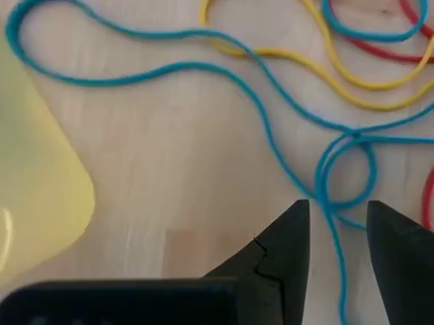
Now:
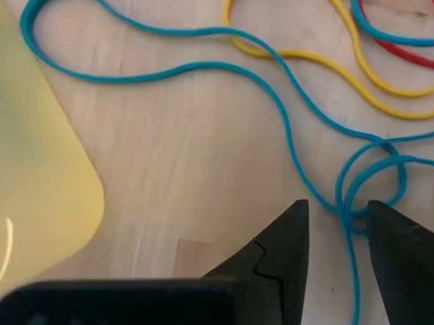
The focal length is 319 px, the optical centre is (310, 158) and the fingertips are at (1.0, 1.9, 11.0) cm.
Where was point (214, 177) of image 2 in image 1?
[198, 171]
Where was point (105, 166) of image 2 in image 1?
[94, 165]
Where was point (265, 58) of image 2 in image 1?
[242, 57]
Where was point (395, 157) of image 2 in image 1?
[366, 146]
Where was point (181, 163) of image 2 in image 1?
[167, 160]
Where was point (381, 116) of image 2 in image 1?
[352, 109]
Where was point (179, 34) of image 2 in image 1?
[159, 37]
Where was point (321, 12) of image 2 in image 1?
[294, 12]
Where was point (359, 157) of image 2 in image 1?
[334, 147]
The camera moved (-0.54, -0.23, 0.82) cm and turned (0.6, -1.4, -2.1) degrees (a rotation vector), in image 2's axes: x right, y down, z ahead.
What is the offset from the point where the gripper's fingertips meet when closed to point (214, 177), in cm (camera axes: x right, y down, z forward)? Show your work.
Same point in image 1: (198, 171)
Lens distortion: small
Corrected for the turn = (198, 171) rotated by (-0.6, 1.4, 2.1) degrees = (206, 170)
Shift in x = 206 - 214 = -8 px, too small to triangulate
Depth by eye: about 11.0 cm
Right of the camera = (x - centre x) * depth / focal length = (214 - 310) * 11.0 / 319 = -3.3 cm
Down from the camera = (y - centre y) * depth / focal length = (177 - 158) * 11.0 / 319 = 0.7 cm
From the fingertips = (right, down, depth) - fingertips = (-3.3, 0.7, 11.0) - (1.0, 1.9, 11.0) = (-4.3, -1.2, 0.0) cm
Between the fingers? maybe
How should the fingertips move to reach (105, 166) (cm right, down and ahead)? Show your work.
Same point in image 1: (94, 165)
Lens distortion: small
Corrected for the turn = (94, 165) rotated by (-0.6, 1.4, 2.1) degrees = (105, 161)
Shift in y = 161 - 166 = -5 px, too small to triangulate
Depth by eye: about 10.8 cm
Right of the camera = (x - centre x) * depth / focal length = (105 - 310) * 10.8 / 319 = -6.9 cm
Down from the camera = (y - centre y) * depth / focal length = (166 - 158) * 10.8 / 319 = 0.3 cm
From the fingertips = (right, down, depth) - fingertips = (-6.9, 0.3, 10.8) - (1.0, 1.9, 11.0) = (-7.9, -1.6, -0.2) cm
Between the fingers? no
